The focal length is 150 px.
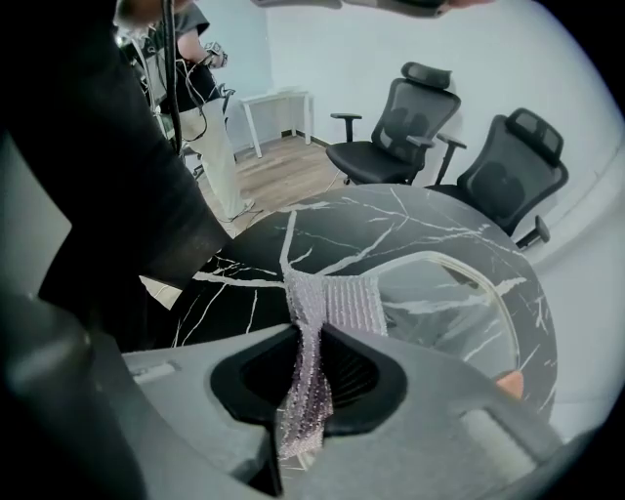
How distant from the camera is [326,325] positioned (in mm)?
99

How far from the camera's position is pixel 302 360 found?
0.09 meters

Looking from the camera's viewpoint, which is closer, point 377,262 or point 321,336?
point 321,336

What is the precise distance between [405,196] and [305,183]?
1.34m

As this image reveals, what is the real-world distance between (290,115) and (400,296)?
2812 mm

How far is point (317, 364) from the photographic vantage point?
0.09m

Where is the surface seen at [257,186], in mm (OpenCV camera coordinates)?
(-595, -680, 1407)

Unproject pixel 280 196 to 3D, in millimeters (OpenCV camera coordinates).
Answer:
(-313, -507, 1307)

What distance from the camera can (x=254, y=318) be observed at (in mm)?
132

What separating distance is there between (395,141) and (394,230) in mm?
1117

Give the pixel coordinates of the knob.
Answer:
[508,385]

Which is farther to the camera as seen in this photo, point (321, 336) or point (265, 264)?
point (265, 264)

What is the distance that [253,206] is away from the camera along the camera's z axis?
48.96 inches

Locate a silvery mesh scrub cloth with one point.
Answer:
(332, 303)

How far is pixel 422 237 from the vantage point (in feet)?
0.60

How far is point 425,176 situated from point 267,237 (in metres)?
1.33

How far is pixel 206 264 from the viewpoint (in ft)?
0.54

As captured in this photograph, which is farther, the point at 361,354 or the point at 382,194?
the point at 382,194

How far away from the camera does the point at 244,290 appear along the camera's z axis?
14.7 cm
